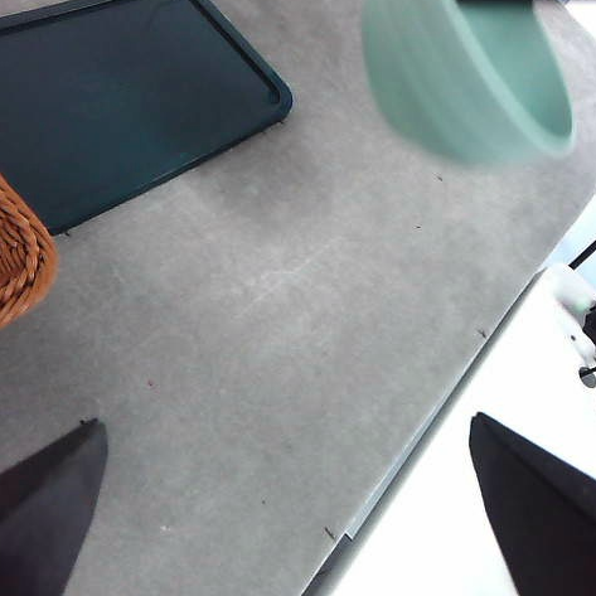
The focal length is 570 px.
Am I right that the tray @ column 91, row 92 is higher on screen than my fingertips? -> Yes.
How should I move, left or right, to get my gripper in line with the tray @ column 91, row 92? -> Left.
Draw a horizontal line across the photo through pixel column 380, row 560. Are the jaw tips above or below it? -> Above.
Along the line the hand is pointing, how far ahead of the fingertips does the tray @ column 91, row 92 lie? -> 33.8 centimetres.
